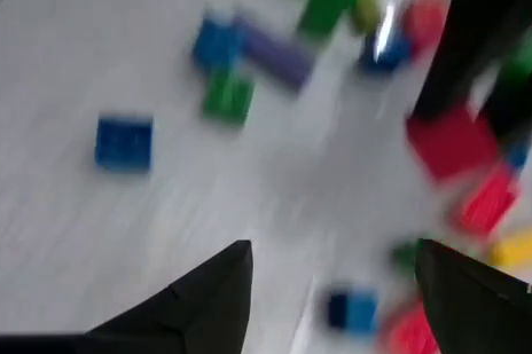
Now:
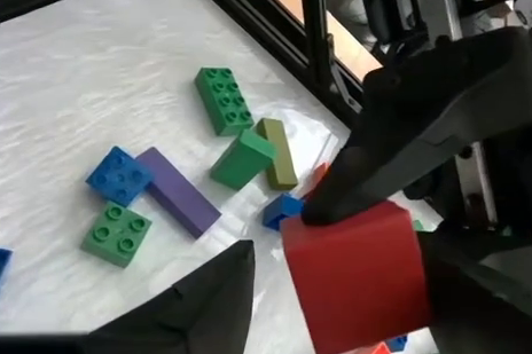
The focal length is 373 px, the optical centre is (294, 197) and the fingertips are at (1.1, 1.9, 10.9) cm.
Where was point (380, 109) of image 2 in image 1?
out of view
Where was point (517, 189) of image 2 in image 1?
out of view
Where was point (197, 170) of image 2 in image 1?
[287, 18]
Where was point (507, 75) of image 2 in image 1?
out of view
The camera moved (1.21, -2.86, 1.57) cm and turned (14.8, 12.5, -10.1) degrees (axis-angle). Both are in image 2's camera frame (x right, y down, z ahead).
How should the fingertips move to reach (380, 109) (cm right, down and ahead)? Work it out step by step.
In image 1: out of view, so can't triangulate
Depth by eye ≈ 13.5 cm
Right of the camera = (x - centre x) · depth / focal length = (380 - 294) · 13.5 / 373 = 3.1 cm
Down from the camera = (y - centre y) · depth / focal length = (109 - 197) · 13.5 / 373 = -3.2 cm
Offset = (right, down, depth) - fingertips = (3.1, -3.2, 13.5) - (1.1, 1.9, 10.9) = (2.0, -5.1, 2.6) cm
Between the fingers? no
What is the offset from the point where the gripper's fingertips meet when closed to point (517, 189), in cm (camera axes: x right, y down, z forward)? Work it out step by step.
In image 1: out of view, so can't triangulate
Depth by eye ≈ 14.1 cm
Right of the camera = (x - centre x) · depth / focal length = (517 - 294) · 14.1 / 373 = 8.4 cm
Down from the camera = (y - centre y) · depth / focal length = (189 - 197) · 14.1 / 373 = -0.3 cm
Offset = (right, down, depth) - fingertips = (8.4, -0.3, 14.1) - (1.1, 1.9, 10.9) = (7.3, -2.2, 3.2) cm
Between the fingers? no
